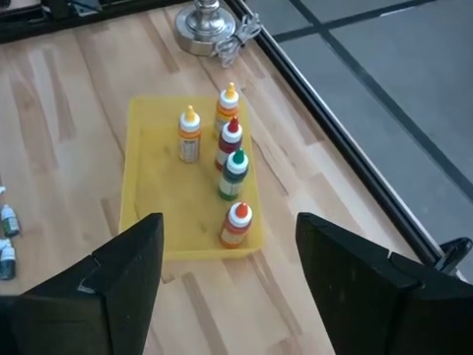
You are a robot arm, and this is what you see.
Which way is the yellow tray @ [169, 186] from the fingertips, left or right, and how far in millimeters? Format: JSON Use signs: + is right.
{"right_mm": -68}
Along the gripper's axis, how far is the yellow tray ahead of the jaws in millimeters? Format: JSON
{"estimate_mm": 372}
